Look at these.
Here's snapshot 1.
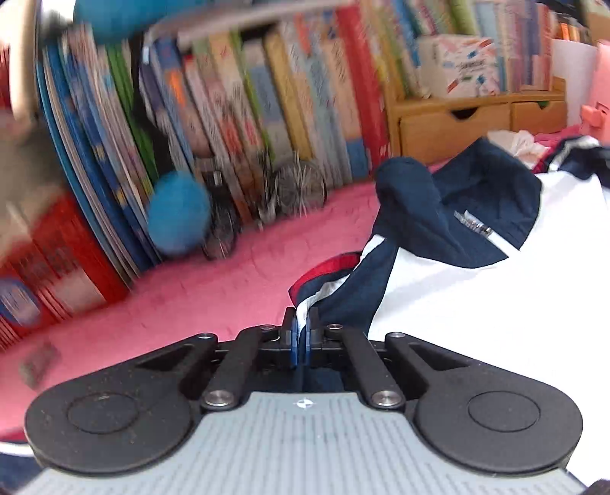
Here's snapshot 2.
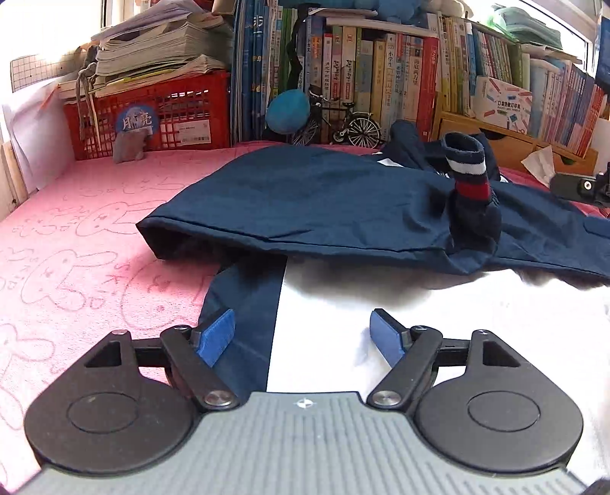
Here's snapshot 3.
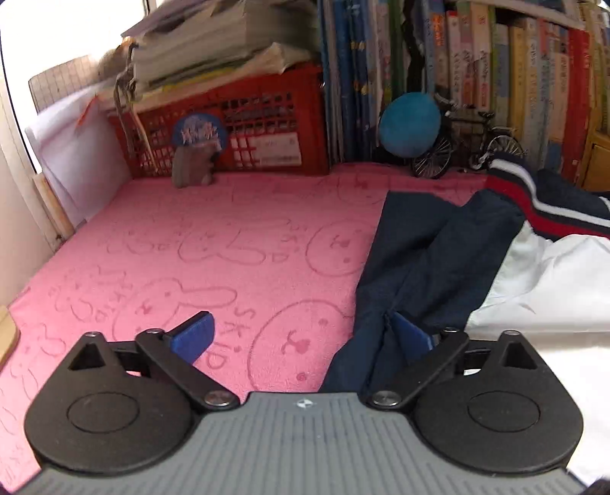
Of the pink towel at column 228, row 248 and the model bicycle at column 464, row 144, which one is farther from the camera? The model bicycle.
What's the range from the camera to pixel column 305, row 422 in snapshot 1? ~5.2 centimetres.
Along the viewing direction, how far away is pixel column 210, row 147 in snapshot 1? ~28.6 centimetres.
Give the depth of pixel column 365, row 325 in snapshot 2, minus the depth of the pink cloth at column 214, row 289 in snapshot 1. -11.5 centimetres.
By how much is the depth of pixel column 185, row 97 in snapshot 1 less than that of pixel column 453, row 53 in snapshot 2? 16.2 centimetres.
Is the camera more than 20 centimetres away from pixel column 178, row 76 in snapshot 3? Yes.
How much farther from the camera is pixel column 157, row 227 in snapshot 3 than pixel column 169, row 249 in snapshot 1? 4.9 centimetres.
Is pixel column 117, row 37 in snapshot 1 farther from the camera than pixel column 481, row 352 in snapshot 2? Yes.
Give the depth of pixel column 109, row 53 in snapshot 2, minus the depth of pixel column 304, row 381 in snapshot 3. 17.4 centimetres.
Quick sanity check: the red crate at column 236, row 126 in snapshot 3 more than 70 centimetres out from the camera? No.
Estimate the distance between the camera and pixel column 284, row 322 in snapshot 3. ~18.0 centimetres.
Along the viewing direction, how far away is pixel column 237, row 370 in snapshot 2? ~11.9 centimetres.
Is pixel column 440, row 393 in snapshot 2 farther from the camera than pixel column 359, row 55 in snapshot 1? No.
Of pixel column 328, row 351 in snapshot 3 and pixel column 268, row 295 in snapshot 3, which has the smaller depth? Pixel column 328, row 351 in snapshot 3.
